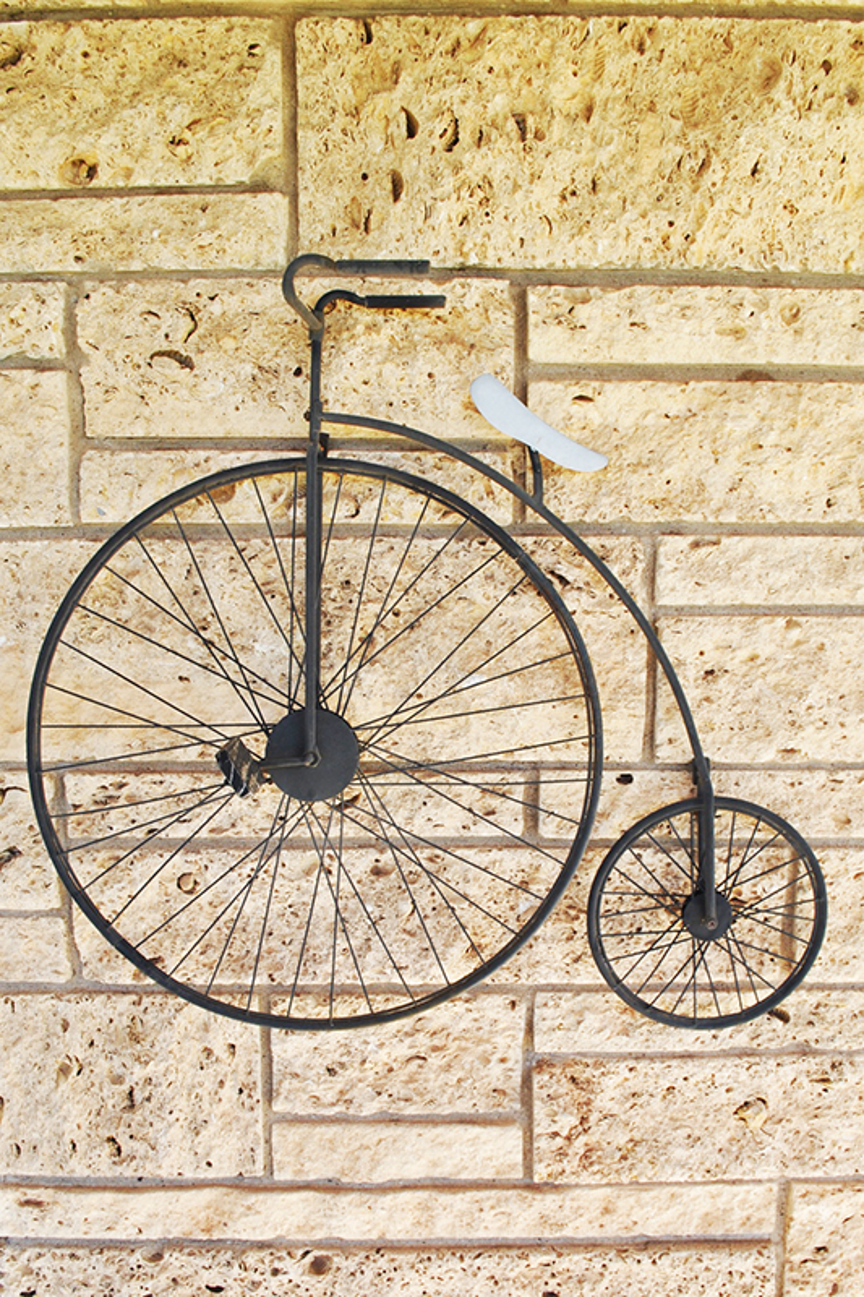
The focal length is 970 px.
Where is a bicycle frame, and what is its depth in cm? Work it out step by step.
Pixel: (482, 469)
Endpoints: (282, 279), (715, 926)
Span in pixels = √((715 − 282)² + (926 − 279)²) = 779 px
Actual span ≈ 56.9 cm
Distance = focal length × actual span / span in pixels = 970 × 56.9 / 779 = 70.9 cm
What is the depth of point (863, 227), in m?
0.759
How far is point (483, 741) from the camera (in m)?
0.784
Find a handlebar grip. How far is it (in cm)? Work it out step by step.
Pixel: (384, 268)
Endpoints: (336, 265), (428, 268)
Span in pixels = √((428 − 336)² + (268 − 265)²) = 92 px
Actual span ≈ 6.4 cm
Distance = focal length × actual span / span in pixels = 970 × 6.4 / 92 = 67.5 cm
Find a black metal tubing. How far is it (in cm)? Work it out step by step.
Pixel: (584, 552)
Endpoints: (326, 410), (710, 848)
Span in pixels = √((710 − 326)² + (848 − 410)²) = 582 px
Actual span ≈ 43.8 cm
Distance = focal length × actual span / span in pixels = 970 × 43.8 / 582 = 73.0 cm
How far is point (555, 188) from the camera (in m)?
0.750
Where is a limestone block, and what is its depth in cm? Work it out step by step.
Pixel: (179, 469)
Endpoints: (81, 479), (509, 498)
Span in pixels = √((509 − 81)² + (498 − 479)²) = 428 px
Actual span ≈ 34.2 cm
Distance = focal length × actual span / span in pixels = 970 × 34.2 / 428 = 77.5 cm
